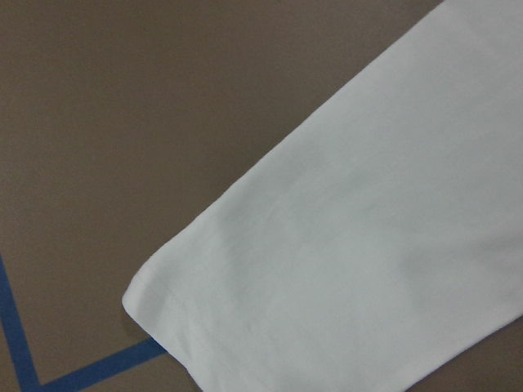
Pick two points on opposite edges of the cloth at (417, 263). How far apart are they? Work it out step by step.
Physical span ~ 14.6 cm
Edge pixels: (298, 126), (482, 337)
Span in the image = sqrt((482 - 298)**2 + (337 - 126)**2) = 280 px
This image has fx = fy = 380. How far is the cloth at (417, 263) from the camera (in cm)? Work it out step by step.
Depth = focal length * physical span / span in the image = 380 * 14.6 / 280 = 19.8 cm
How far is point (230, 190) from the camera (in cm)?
21.0
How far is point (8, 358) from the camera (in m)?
0.198
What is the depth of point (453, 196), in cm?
20.5
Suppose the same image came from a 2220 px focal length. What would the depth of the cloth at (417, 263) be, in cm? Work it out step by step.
Depth = focal length * physical span / span in the image = 2220 * 14.6 / 280 = 115.8 cm
